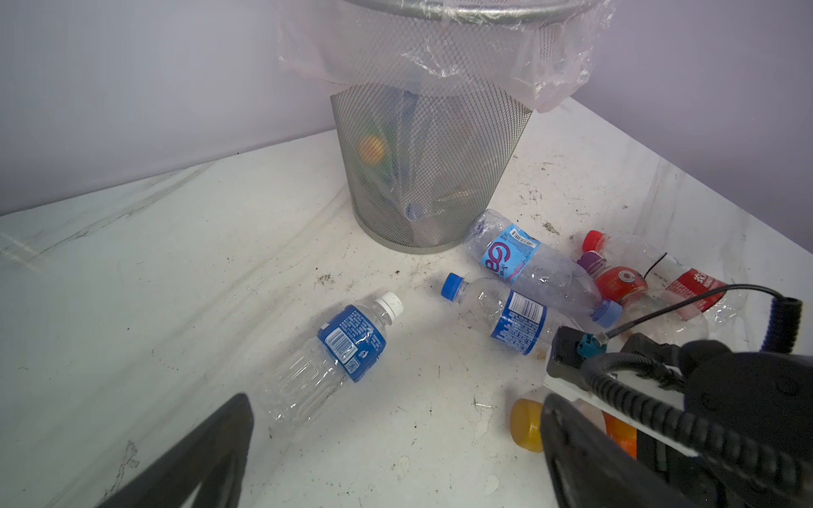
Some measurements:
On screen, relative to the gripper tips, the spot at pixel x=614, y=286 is higher.
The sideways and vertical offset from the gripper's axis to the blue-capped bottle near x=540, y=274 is 0.177 metres to the right and 0.093 metres down.
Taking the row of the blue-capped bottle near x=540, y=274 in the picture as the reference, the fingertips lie below it.
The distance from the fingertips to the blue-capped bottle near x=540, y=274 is 0.310 metres.
